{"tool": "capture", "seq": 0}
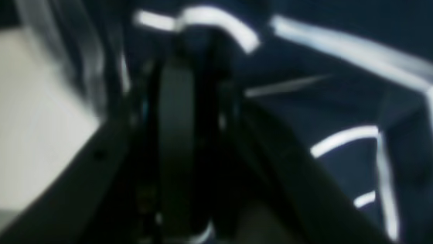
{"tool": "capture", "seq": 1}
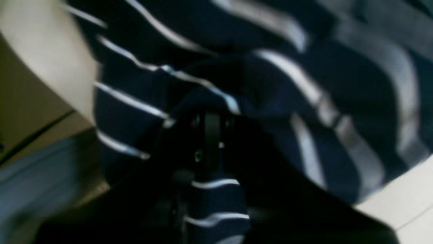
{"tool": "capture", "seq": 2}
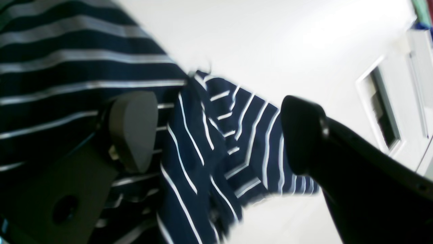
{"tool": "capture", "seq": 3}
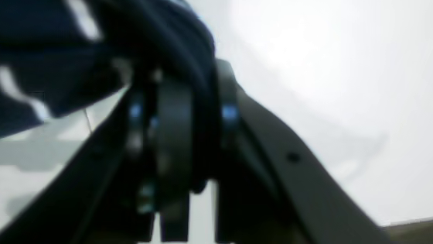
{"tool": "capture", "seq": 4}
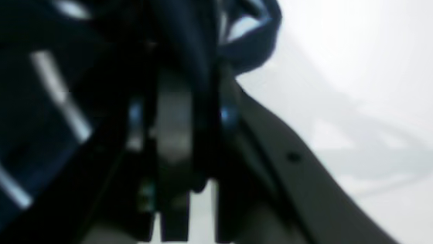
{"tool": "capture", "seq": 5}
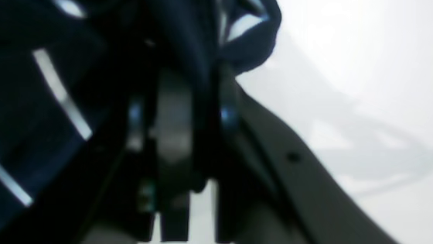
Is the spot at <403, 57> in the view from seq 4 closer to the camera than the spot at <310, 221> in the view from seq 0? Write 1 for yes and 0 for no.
0
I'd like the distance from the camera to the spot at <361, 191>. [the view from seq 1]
123 mm
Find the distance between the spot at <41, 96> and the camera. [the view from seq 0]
211 mm
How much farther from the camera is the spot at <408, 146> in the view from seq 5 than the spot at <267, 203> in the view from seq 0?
97 mm
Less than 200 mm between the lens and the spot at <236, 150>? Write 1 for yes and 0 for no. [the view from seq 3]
1
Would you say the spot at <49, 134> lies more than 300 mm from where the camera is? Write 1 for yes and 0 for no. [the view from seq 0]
0
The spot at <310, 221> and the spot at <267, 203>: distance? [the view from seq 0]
10 mm
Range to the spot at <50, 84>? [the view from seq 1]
156 mm
